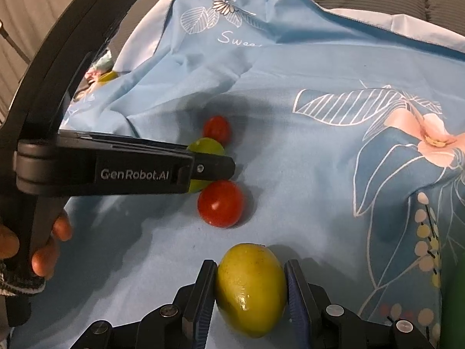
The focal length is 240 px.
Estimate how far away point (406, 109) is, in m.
0.146
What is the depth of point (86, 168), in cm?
7.0
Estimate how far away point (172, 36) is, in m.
0.363
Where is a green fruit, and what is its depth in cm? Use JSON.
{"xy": [204, 145], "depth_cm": 17.8}
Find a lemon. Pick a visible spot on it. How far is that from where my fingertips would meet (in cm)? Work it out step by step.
Where the fingertips would meet: pixel (253, 270), depth ≈ 12.9 cm
Lemon: pixel (251, 282), depth ≈ 9.8 cm
Ahead = object depth - fingertip depth = 9.8 - 12.9 = -3.1 cm
Right of the fingertips ≈ -0.1 cm
Down from the fingertips ≈ -0.4 cm
Total distance = √(ahead² + right² + down²) = √((-3.1)² + (-0.1)² + (-0.4)²) = 3.1 cm
